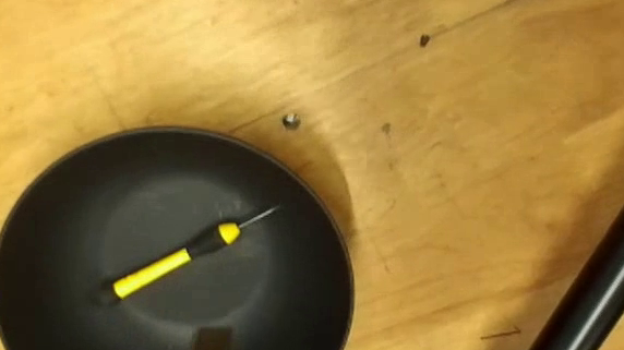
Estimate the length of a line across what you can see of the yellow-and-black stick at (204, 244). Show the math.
Physical size: about 10.1 cm
Opposite edges: (114, 293), (276, 206)
Apparent size = sqrt((276 - 114)^2 + (293 - 206)^2) = 184 px
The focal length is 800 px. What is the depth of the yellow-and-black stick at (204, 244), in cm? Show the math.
Distance from the camera = focal length * physical size / apparent size = 800 * 10.1 / 184 = 43.9 cm
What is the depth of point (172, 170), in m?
0.416
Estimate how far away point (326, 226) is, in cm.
38.3
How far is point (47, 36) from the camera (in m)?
0.407
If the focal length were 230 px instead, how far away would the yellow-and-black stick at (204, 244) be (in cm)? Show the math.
Distance from the camera = focal length * physical size / apparent size = 230 * 10.1 / 184 = 12.6 cm
